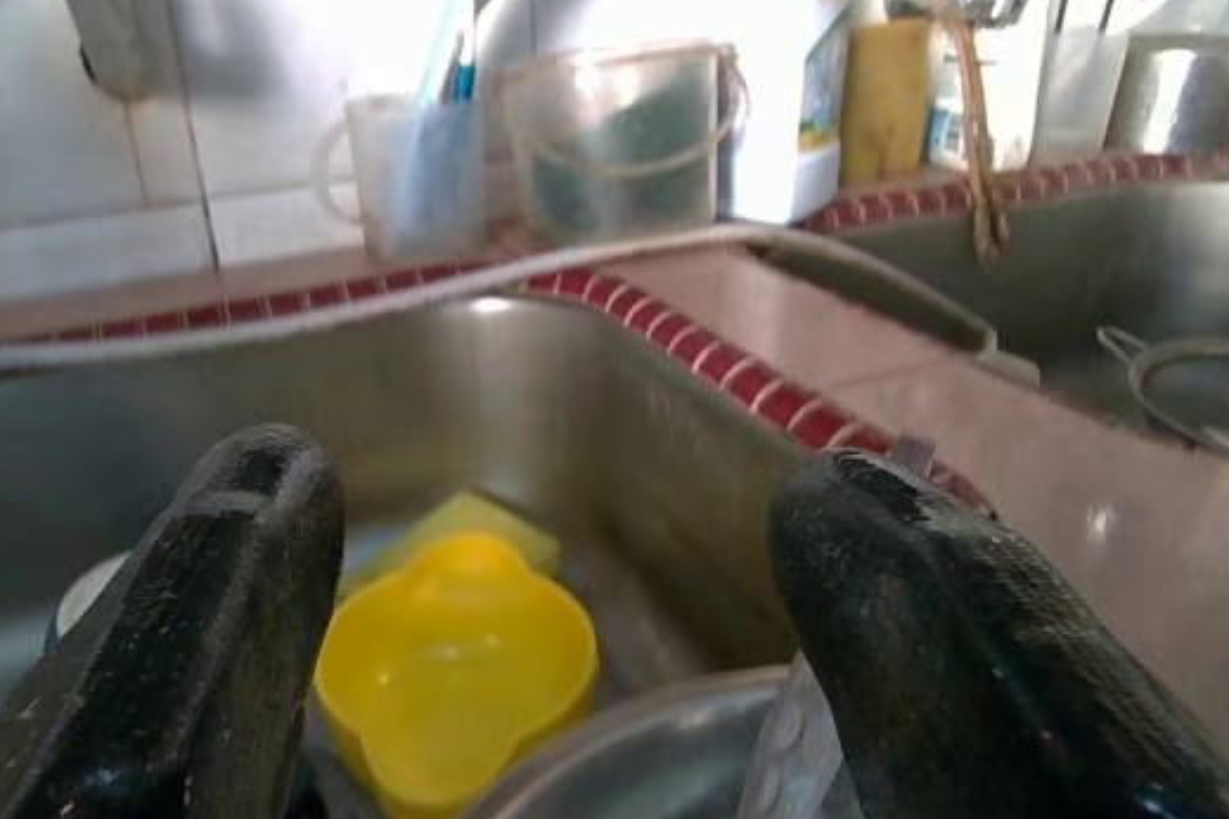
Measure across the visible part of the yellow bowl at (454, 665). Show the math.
True size ≈ 10.9 cm
Opposite edges: (342, 756), (556, 583)
Apparent size = √((556 − 342)² + (756 − 583)²) = 275 px
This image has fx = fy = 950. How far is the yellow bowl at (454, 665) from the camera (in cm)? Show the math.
Distance = focal length × true size ÷ apparent size = 950 × 10.9 ÷ 275 = 37.7 cm
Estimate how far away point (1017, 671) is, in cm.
6.4
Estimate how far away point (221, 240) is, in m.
0.52
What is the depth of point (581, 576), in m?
0.48
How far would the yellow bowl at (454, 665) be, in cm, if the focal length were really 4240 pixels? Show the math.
Distance = focal length × true size ÷ apparent size = 4240 × 10.9 ÷ 275 = 168.1 cm
